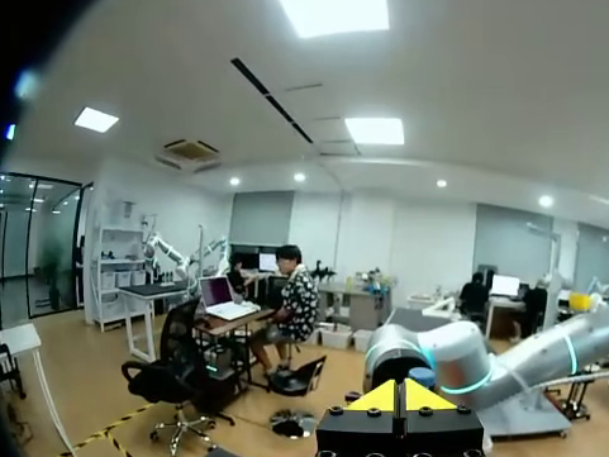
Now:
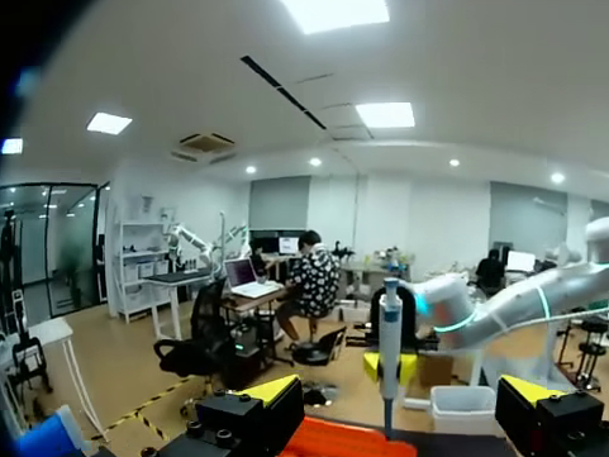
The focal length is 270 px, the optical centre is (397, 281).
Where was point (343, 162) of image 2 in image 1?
[328, 179]
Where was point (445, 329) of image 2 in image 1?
[457, 391]
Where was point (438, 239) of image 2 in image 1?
[422, 262]
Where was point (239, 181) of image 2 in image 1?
[223, 193]
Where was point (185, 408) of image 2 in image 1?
[155, 432]
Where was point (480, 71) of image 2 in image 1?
[477, 88]
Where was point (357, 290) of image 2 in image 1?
[337, 312]
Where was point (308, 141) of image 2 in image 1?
[293, 154]
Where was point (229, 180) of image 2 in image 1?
[212, 191]
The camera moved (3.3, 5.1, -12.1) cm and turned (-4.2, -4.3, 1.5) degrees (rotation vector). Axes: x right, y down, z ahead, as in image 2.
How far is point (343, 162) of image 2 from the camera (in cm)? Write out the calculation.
Match in image 1: (328, 179)
Lens distortion: too large to triangulate
Depth by eye: about 425.6 cm
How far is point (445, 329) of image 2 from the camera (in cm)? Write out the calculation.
Match in image 1: (457, 391)
Lens distortion: too large to triangulate
Depth by eye: about 54.3 cm
